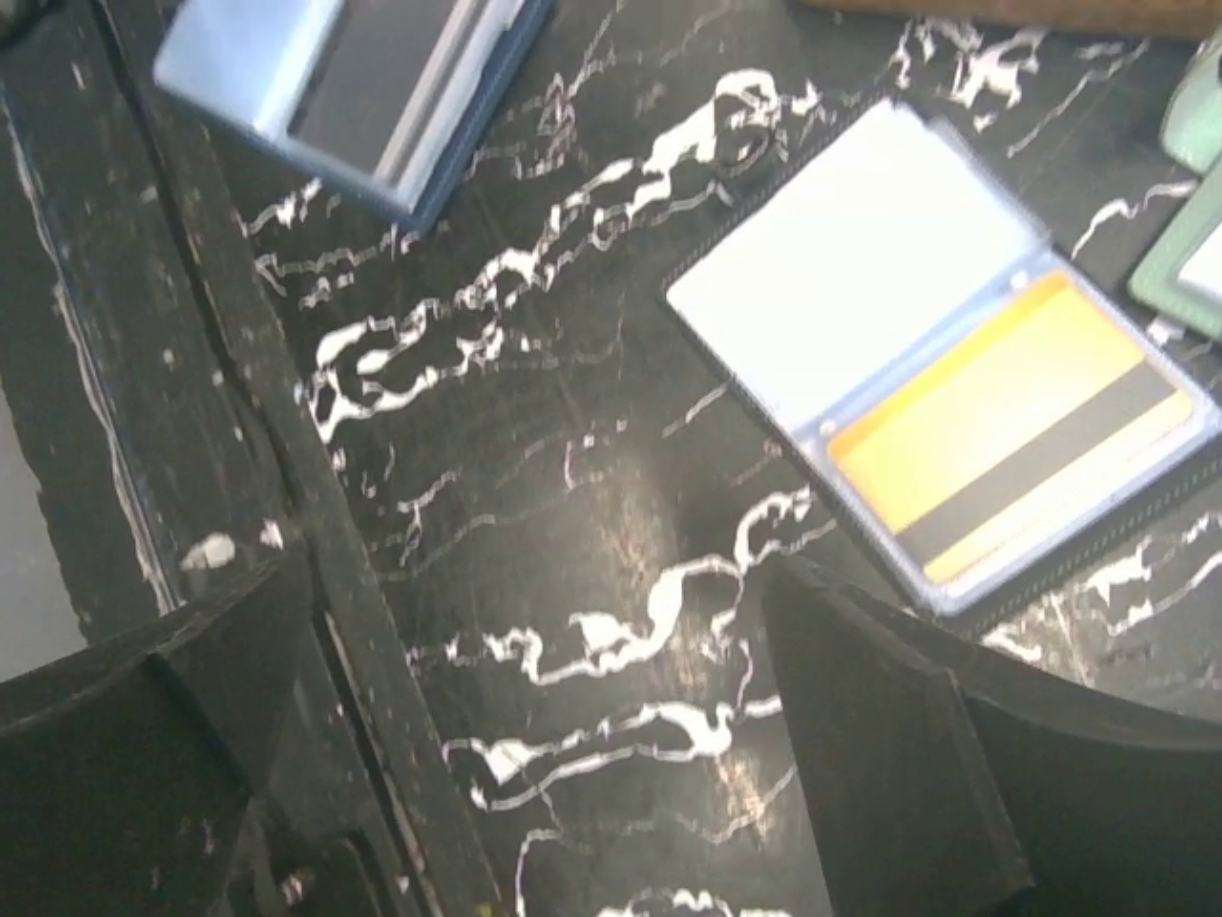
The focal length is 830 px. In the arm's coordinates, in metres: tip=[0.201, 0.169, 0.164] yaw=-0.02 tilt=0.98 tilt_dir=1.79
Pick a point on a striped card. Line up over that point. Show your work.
Striped card: pixel (1005, 421)
Spot straight below the gripper: (677, 546)
Gap right in the picture ≈ 0.103 m
Gap up in the picture ≈ 0.038 m
Picture right, in the arm's axes = (cos(yaw), sin(yaw)) = (cos(-0.02), sin(-0.02)) = (1.000, -0.020)
Picture up, in the arm's axes = (-sin(yaw), cos(yaw)) = (0.020, 1.000)
Move = gap right × picture right + gap up × picture up = 0.103 × (1.000, -0.020) + 0.038 × (0.020, 1.000) = (0.104, 0.036) m
Goal = tip + move = (0.201, 0.169) + (0.104, 0.036) = (0.305, 0.205) m
Distance to move = √(0.104² + 0.036²) = 0.110 m
Already lined up (within 0.02 m)? 0.110 ≥ 0.02, so no
